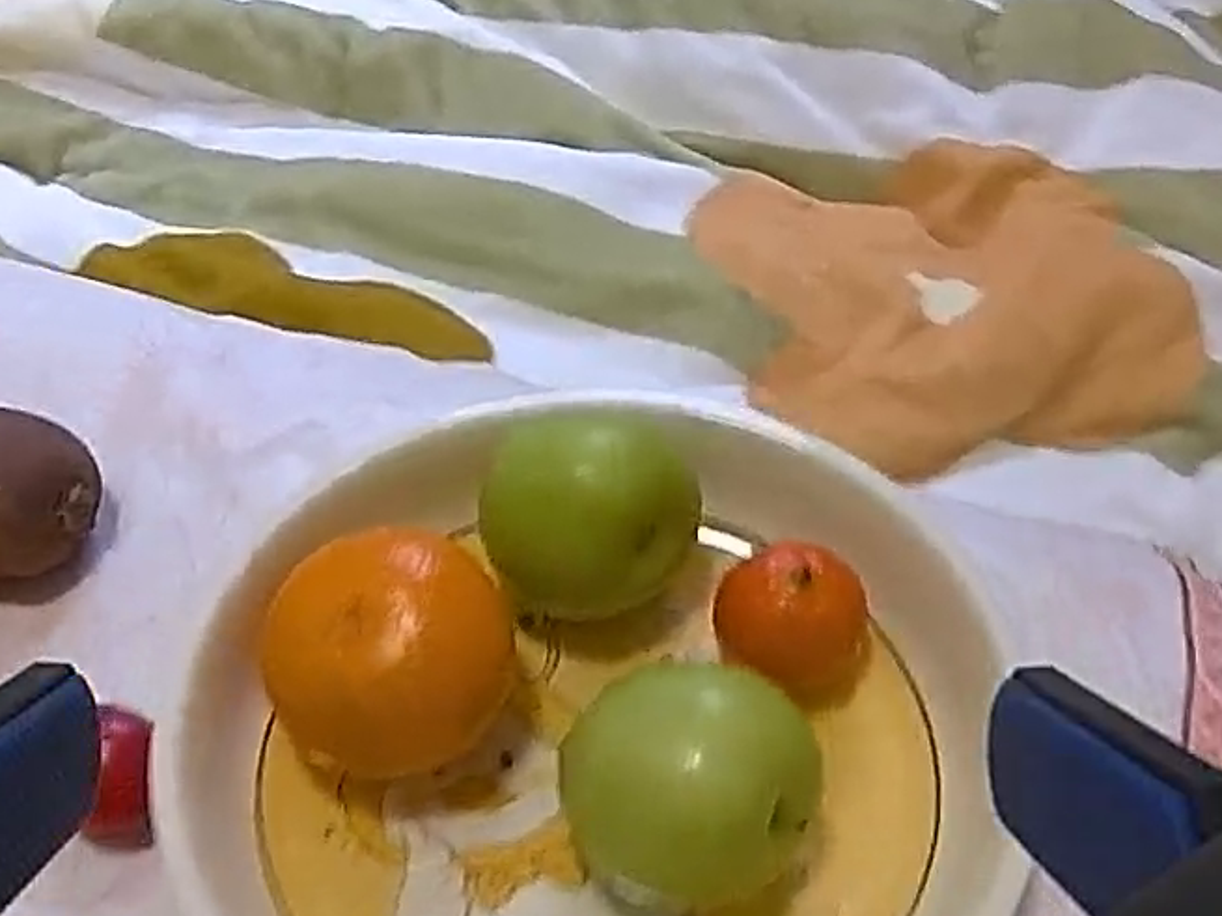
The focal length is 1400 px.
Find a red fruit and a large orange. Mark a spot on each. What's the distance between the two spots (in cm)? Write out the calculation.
Red fruit: pixel (135, 780), depth ≈ 31.0 cm
Large orange: pixel (383, 653), depth ≈ 30.0 cm
Offset across the image ≈ 7.0 cm
Depth offset = 31.0 - 30.0 = 1.0 cm
Distance = sqrt(offset across the image^2 + depth offset^2) = sqrt(7.0^2 + 1.0^2) = 7.1 cm
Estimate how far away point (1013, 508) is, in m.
0.622
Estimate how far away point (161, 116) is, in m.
0.870
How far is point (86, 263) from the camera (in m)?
0.774
